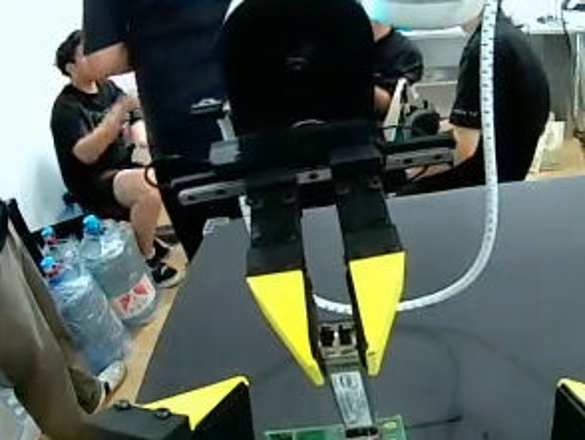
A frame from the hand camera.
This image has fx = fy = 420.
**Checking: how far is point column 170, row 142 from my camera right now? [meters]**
I'd estimate 0.760 m.

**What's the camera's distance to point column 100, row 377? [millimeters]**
It's about 1459 mm away.

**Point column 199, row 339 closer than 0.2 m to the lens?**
No

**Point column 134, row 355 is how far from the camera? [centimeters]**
Its depth is about 160.4 cm.

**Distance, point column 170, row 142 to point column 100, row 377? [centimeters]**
Roughly 115.8 cm.

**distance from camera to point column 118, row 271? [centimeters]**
Depth: 159.3 cm.

